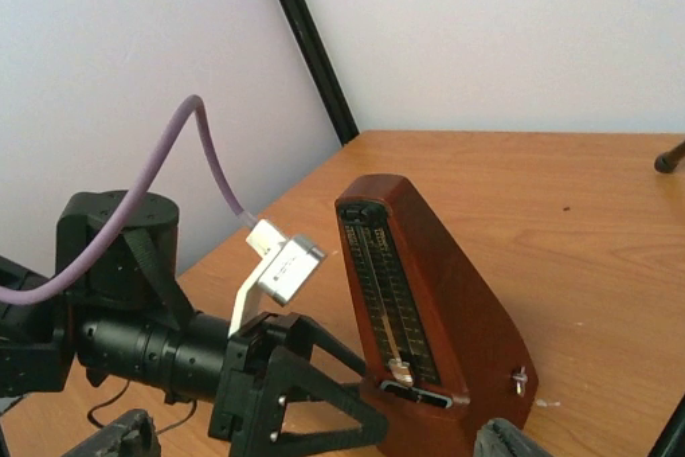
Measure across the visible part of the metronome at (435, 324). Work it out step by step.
True span ≈ 8.9 cm
Edges: (363, 348), (500, 303)
Span in pixels = √((500 − 363)² + (348 − 303)²) = 144 px
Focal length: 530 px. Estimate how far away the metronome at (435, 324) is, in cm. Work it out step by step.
Distance from the camera = focal length × true span ÷ span in pixels = 530 × 8.9 ÷ 144 = 32.8 cm
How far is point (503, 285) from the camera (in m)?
0.475
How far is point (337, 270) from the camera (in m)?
0.606
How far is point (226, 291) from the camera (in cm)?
67.6
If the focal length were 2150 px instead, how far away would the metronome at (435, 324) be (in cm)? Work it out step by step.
Distance from the camera = focal length × true span ÷ span in pixels = 2150 × 8.9 ÷ 144 = 132.9 cm
